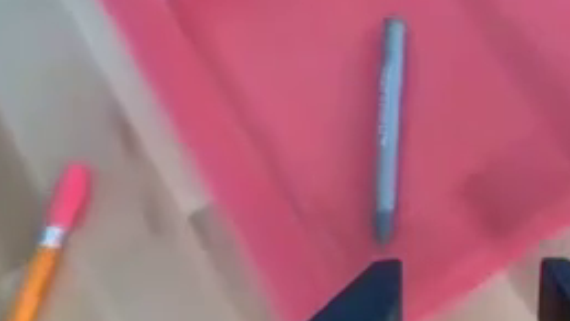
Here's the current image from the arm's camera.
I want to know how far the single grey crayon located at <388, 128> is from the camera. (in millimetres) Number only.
264
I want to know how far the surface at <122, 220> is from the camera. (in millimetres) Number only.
286
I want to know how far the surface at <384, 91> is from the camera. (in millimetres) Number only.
268
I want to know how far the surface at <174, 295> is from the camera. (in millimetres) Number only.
273
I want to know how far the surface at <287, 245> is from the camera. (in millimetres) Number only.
268
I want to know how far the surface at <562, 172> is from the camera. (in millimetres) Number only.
251
